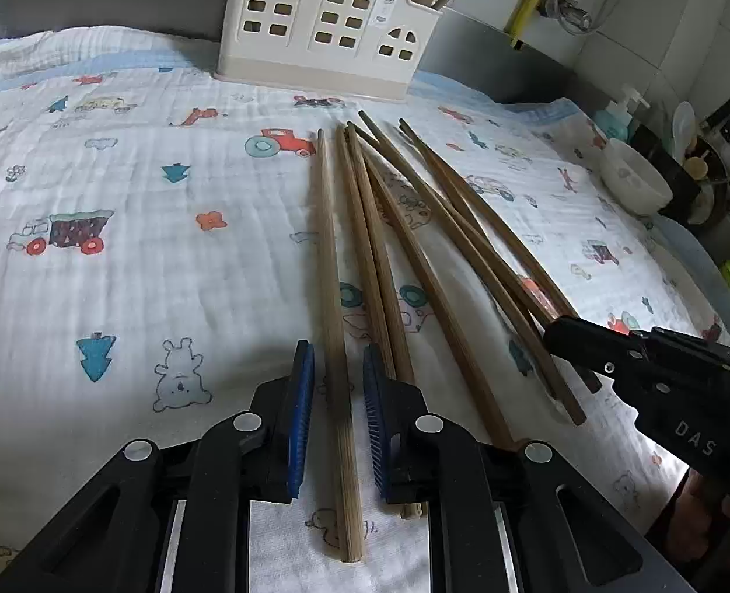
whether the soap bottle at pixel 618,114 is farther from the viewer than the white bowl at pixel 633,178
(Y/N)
Y.

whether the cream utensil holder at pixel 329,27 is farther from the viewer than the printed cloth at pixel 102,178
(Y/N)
Y.

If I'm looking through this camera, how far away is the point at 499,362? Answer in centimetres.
15.5 cm.

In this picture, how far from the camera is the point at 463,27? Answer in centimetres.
37.6 cm.

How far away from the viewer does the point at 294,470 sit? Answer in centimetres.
7.4 cm.

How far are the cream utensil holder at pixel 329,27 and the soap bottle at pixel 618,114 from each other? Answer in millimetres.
475 mm.

